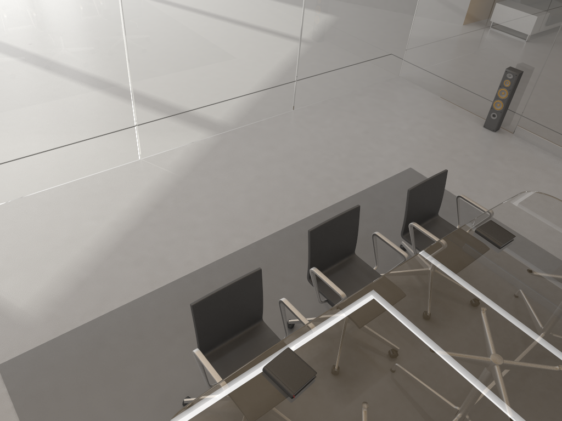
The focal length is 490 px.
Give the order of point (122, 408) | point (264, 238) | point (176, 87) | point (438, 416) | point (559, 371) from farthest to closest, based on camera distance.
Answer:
point (176, 87) > point (264, 238) > point (122, 408) > point (559, 371) > point (438, 416)

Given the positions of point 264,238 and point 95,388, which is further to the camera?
point 264,238

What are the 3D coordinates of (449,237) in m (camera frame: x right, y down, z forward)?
(1.03, 0.16, 2.97)

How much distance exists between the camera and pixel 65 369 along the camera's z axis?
288cm

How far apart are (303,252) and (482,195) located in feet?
6.40

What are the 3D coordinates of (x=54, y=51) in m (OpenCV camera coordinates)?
(-1.66, -1.17, 3.57)

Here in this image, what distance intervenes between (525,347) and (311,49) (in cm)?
381

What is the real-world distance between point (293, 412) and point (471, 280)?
128cm

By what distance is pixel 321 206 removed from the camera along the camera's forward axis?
14.0ft

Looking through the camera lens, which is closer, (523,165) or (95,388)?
(95,388)

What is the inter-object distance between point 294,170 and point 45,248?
7.36 feet

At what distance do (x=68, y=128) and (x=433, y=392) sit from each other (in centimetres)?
335

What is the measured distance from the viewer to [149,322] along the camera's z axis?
3.18 metres

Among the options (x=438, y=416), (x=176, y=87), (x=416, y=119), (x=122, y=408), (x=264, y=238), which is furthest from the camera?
(x=416, y=119)

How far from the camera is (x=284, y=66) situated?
5.10 metres

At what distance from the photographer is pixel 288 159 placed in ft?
15.7

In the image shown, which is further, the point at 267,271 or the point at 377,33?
the point at 377,33

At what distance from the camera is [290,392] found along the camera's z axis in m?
2.06

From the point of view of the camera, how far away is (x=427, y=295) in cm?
259

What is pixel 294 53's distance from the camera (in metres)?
5.10

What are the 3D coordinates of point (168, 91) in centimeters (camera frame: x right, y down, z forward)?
(-101, -107, 437)

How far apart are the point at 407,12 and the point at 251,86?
2.36 m

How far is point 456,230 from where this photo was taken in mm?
3021
